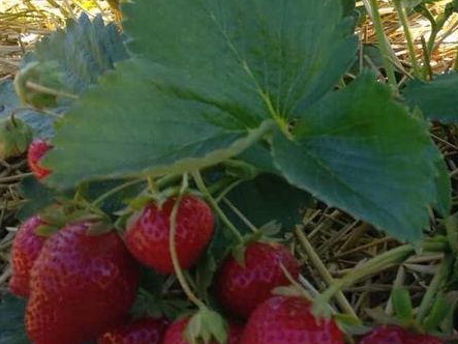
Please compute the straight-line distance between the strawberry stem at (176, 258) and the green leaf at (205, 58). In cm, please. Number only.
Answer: 5.8
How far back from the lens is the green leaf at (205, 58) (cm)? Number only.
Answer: 40.9
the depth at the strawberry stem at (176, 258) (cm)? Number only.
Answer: 39.1
